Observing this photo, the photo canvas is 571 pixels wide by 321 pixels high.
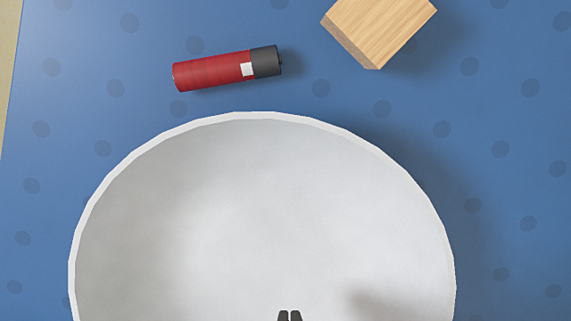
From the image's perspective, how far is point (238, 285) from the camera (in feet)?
0.697

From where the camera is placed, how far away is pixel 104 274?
186mm

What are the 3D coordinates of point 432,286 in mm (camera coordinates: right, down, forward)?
(70, 60, 180)

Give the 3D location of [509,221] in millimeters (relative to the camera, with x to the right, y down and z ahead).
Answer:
(122, 33, 204)

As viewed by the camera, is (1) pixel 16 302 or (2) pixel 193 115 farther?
(1) pixel 16 302

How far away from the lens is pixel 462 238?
0.207m

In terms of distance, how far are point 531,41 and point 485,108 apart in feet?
0.120

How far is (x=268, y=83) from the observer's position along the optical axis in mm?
188

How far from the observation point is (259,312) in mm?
217

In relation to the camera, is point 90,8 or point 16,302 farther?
point 16,302

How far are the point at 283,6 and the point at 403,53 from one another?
6.3cm

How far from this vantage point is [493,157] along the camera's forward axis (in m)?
0.196

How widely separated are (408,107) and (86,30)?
163 millimetres

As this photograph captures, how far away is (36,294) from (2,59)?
1.174m

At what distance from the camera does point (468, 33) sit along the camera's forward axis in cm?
18.1

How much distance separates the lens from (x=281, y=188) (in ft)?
0.647
